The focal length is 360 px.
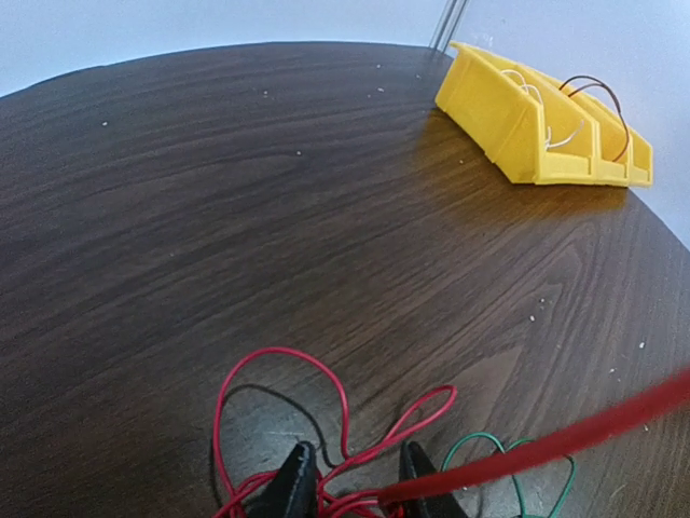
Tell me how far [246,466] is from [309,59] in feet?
1.362

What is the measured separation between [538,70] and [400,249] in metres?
0.582

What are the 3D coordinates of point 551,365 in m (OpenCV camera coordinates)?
(0.115, 0.056, 0.186)

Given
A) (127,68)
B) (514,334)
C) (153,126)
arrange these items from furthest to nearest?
(127,68) → (153,126) → (514,334)

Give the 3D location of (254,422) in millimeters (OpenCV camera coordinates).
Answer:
(-38, 59, 128)

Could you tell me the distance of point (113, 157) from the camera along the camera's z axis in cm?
19.6

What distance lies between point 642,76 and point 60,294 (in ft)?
2.468

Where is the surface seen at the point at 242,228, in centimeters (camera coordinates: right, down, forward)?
(-6.0, -2.2, 18.8)

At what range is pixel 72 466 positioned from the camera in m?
0.093

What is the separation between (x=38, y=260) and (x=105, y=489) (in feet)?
0.389

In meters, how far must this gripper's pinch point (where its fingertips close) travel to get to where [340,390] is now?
0.054

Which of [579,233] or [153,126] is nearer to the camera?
[153,126]

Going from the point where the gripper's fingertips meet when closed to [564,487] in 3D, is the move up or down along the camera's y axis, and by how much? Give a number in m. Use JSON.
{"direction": "down", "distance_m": 0.056}

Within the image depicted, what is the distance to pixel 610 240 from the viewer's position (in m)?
0.314

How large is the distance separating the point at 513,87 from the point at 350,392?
285 mm

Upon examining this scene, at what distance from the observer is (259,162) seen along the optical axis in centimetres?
22.8

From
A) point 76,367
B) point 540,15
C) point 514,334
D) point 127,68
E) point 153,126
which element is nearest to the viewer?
point 76,367

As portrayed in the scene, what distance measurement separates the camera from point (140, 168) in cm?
19.6

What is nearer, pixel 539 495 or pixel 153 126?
pixel 539 495

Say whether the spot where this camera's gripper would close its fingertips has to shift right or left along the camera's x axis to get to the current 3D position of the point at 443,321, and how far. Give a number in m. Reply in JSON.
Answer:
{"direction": "right", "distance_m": 0.046}

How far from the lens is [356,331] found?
0.167 m

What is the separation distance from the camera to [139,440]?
0.109 m

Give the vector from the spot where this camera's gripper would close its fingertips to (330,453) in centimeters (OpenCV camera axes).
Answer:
(-1.0, 1.8, 3.5)

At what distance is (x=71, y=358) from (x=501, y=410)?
0.198 meters

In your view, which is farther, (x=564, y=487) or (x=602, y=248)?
(x=602, y=248)

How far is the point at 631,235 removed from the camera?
343 millimetres

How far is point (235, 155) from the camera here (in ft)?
0.740
